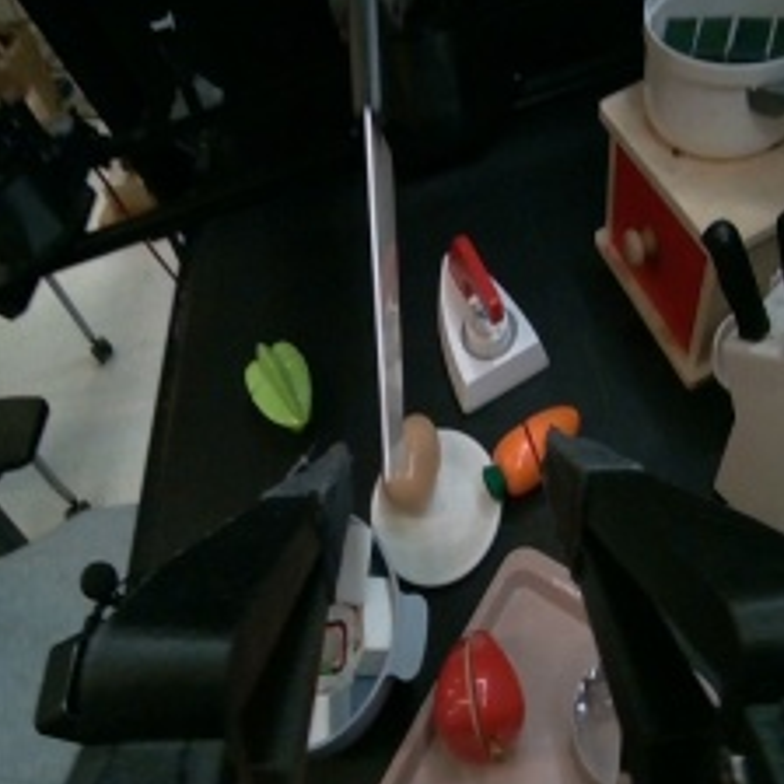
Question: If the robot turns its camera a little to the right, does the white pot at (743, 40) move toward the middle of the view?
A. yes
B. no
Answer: A

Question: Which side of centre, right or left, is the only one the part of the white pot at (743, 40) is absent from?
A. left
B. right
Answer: A

